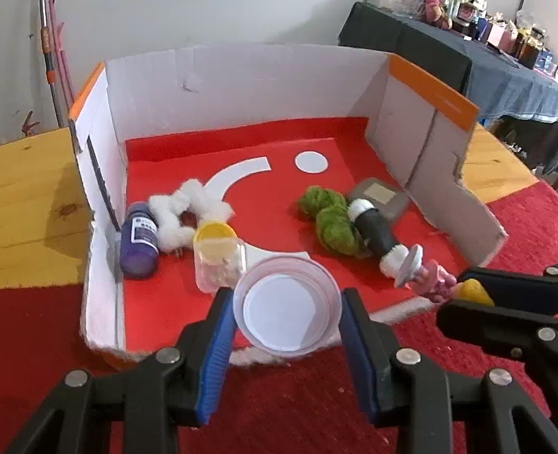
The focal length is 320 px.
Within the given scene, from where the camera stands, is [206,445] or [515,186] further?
[515,186]

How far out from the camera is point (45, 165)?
28.7cm

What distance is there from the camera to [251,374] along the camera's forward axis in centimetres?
17.4

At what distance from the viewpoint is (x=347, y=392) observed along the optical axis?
0.170 meters

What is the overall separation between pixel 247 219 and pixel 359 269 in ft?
0.314

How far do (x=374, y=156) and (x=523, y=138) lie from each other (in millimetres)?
1758

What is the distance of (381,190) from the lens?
0.261 meters

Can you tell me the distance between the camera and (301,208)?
10.05 inches

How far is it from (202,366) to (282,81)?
0.267 meters

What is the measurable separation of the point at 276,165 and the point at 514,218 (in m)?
0.275

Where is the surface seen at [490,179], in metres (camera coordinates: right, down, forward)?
(0.274, -0.060, 0.346)

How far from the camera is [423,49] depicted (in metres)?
0.831

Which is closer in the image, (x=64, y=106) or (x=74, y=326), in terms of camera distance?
(x=74, y=326)

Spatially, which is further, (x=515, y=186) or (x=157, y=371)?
(x=515, y=186)

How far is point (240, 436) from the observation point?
148 millimetres

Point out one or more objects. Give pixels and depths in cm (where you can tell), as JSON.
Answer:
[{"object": "clear plastic lid", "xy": [287, 312]}, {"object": "cardboard box", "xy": [235, 90], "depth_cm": 27.2}]

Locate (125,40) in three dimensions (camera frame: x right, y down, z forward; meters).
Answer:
(-0.576, -0.685, 0.938)

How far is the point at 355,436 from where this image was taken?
0.496ft
